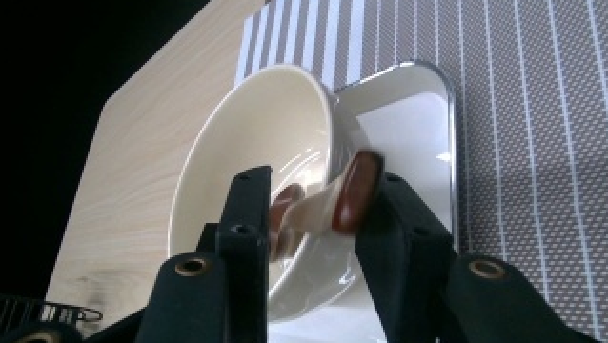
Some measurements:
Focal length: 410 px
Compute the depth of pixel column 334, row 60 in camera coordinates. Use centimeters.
Around 27.7 centimeters
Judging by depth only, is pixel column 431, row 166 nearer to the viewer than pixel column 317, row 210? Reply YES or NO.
NO
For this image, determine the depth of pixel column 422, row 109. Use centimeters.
Around 20.8 centimeters
